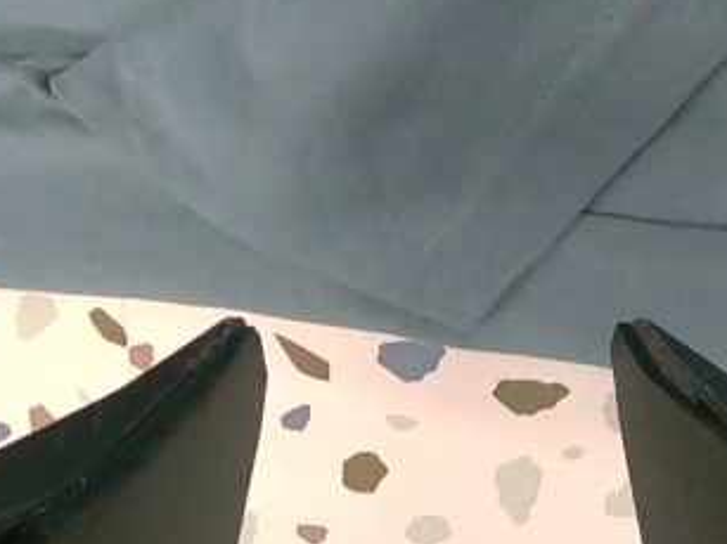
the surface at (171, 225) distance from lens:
25 cm.
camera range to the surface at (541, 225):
21 cm.
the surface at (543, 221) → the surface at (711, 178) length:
4 cm.
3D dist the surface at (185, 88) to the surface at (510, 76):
7 cm.
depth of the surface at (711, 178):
20 cm.
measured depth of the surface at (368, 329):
24 cm.
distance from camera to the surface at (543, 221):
21 cm.
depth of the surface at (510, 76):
20 cm.
